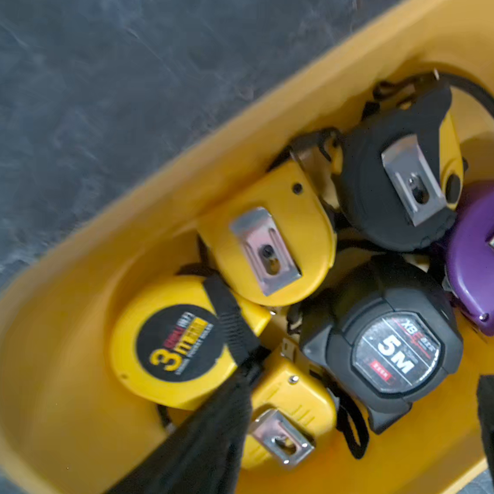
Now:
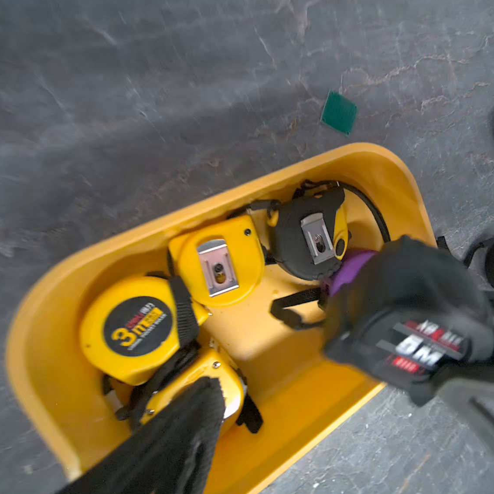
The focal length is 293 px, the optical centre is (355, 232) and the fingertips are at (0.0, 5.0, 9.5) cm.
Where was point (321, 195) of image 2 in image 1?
[409, 104]
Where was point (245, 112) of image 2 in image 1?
out of view
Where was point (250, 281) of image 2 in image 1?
[317, 264]
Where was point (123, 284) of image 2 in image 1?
[149, 291]
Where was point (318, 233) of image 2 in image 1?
[413, 172]
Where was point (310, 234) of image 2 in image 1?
[399, 176]
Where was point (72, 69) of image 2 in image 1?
out of view
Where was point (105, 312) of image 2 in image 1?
[133, 332]
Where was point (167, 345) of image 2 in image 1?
[223, 363]
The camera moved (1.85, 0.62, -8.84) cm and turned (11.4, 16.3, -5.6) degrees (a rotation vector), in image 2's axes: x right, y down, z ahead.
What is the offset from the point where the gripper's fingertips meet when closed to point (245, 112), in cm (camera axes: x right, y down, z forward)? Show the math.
Same point in image 1: out of view, so can't triangulate
Estimated depth ≈ 23.2 cm
Right of the camera ≈ -8.7 cm
Down from the camera ≈ -8.9 cm
Offset = (right, down, depth) - fingertips = (-8.7, -8.9, 23.2) - (0.0, 5.0, 9.5) = (-8.7, -13.9, 13.7) cm
Between the fingers? no
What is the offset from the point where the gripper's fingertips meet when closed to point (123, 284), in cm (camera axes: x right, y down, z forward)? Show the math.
Same point in image 1: (149, 291)
Lens distortion: small
With the camera's turn undone = (149, 291) rotated by (-11.4, -16.3, 5.6) degrees = (-47, 352)
Disparity in x = -47 - 123 = -170 px
Pixels from centre = -47 - 355 = -402 px
Depth = (focal length × move right - pixels from centre × move ahead) / disparity = (293 × 1.85 - (-402) × (-8.84)) / (-170) = (542.05 - 3553.68) / (-170) = -3011.63 / (-170) = 17.7 cm
Right of the camera ≈ -14.1 cm
Down from the camera ≈ 3.0 cm
Offset = (right, down, depth) - fingertips = (-14.1, 3.0, 17.7) - (0.0, 5.0, 9.5) = (-14.1, -2.0, 8.2) cm
Between the fingers? no
